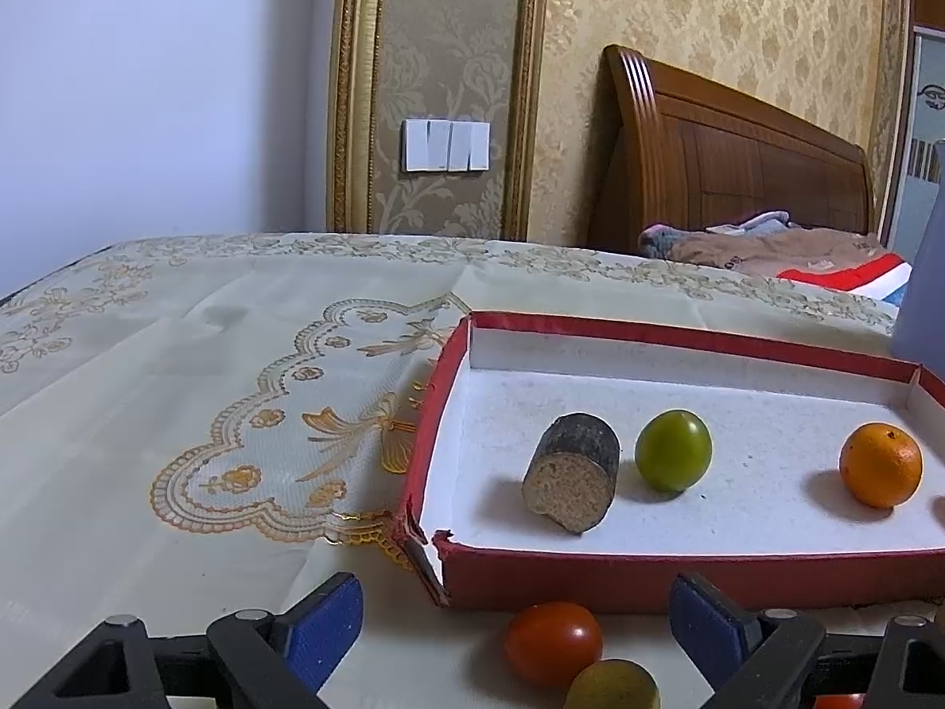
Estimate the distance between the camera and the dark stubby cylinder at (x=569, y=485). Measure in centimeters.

21.6 cm

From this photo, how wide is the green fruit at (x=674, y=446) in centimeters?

3.4 cm

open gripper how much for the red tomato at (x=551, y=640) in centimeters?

2.7 cm

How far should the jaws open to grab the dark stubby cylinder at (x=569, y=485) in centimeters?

3.2 cm

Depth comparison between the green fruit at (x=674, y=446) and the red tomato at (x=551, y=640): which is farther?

The green fruit

